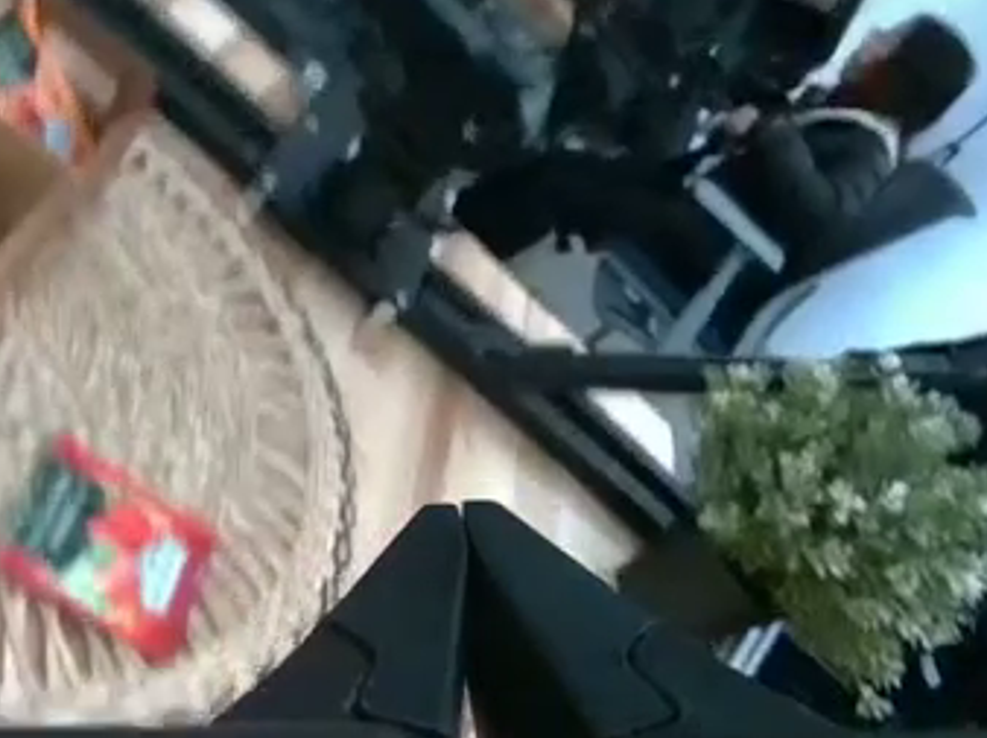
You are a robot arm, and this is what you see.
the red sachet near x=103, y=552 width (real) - 73 millimetres.
